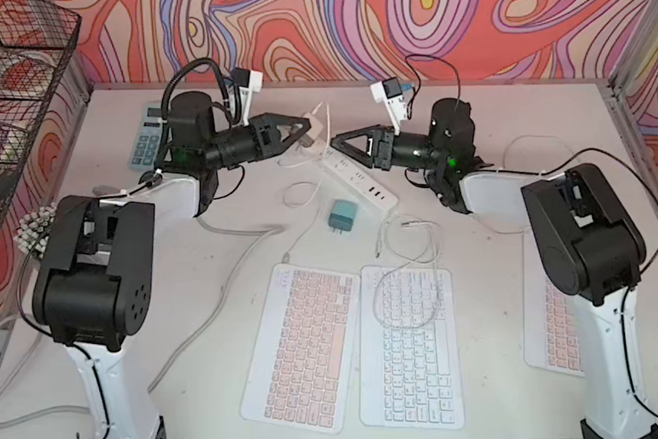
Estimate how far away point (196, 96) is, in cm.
79.8
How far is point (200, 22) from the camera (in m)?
1.149
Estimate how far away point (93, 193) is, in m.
1.029
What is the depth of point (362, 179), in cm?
104.6
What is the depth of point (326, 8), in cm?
112.8
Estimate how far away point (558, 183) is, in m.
0.655
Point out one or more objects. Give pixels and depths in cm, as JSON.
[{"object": "teal USB charger", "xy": [342, 216], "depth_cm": 99.9}]
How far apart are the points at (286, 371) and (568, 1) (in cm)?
87.3
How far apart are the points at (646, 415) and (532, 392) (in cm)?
21.6
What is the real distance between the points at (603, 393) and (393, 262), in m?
0.388
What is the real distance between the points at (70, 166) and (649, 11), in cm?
118.9
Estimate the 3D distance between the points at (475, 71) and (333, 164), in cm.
42.6
